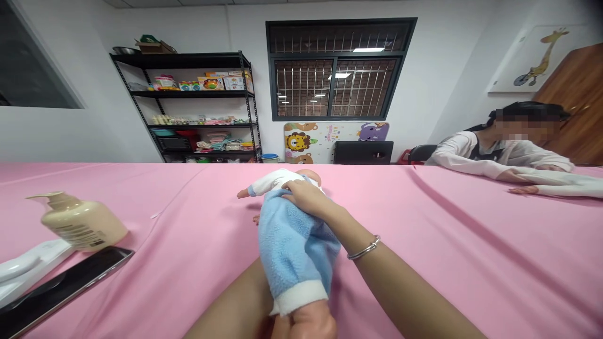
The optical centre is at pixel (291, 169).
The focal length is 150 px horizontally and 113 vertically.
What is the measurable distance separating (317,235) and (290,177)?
0.602 feet

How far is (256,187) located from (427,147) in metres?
1.669

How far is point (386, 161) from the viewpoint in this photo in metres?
2.580

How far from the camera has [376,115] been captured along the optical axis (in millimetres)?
2391

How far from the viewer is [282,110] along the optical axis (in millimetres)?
3014

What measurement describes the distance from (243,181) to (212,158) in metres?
2.136

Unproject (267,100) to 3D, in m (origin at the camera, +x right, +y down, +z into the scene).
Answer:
(-0.327, -1.239, 2.035)

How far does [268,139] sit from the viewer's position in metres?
2.340

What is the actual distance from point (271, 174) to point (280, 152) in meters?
1.996

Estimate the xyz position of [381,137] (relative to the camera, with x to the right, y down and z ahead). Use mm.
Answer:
(1476, -685, 2479)

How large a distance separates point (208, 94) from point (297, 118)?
3.940ft

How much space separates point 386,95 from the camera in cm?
217.3

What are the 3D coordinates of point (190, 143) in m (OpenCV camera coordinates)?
(-1.540, -0.512, 2.297)

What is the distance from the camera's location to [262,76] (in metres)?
1.922

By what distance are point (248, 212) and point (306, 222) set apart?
0.247 metres

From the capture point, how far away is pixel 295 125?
84.38 inches

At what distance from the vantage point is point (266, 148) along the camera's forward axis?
2.388 m

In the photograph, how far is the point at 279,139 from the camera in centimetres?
226.4
